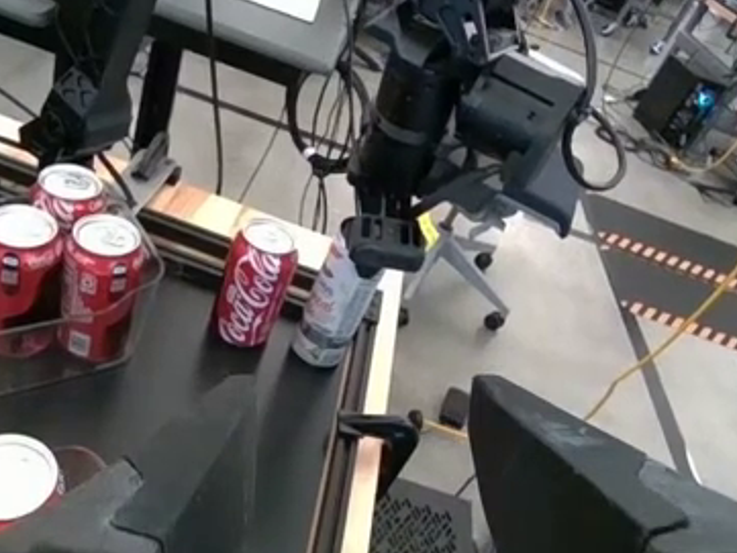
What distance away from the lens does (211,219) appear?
31.31 inches

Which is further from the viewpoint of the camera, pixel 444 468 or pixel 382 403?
pixel 444 468

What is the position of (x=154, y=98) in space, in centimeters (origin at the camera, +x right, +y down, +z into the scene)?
(-33.9, -28.0, 102.0)

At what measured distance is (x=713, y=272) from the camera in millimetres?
3390

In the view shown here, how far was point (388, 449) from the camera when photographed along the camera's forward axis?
24.68 inches

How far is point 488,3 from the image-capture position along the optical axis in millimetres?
438

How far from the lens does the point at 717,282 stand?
130.76 inches

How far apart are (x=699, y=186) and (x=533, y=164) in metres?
4.332

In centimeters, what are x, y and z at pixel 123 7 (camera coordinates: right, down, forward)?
(-21.6, -23.8, 56.7)

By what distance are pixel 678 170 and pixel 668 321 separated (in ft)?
6.226

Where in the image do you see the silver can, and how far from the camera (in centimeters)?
[331, 311], 63.0 centimeters

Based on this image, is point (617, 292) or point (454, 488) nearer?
point (454, 488)

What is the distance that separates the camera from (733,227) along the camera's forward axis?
12.979 ft

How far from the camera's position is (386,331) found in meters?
0.755

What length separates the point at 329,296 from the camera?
623 millimetres

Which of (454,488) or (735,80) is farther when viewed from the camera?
(735,80)

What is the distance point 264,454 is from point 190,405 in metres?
0.081

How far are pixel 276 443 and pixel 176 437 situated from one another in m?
0.534
